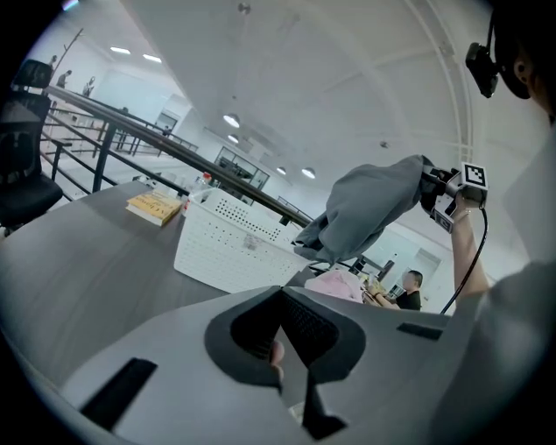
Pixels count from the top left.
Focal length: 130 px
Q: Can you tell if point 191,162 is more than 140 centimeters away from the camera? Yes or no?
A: No
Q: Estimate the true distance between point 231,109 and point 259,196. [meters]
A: ~5.262 meters
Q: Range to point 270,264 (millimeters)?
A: ~335 millimeters
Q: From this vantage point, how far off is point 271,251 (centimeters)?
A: ~31.9 centimeters
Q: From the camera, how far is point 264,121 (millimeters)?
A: ~4105 millimeters
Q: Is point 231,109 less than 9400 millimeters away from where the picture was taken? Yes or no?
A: Yes
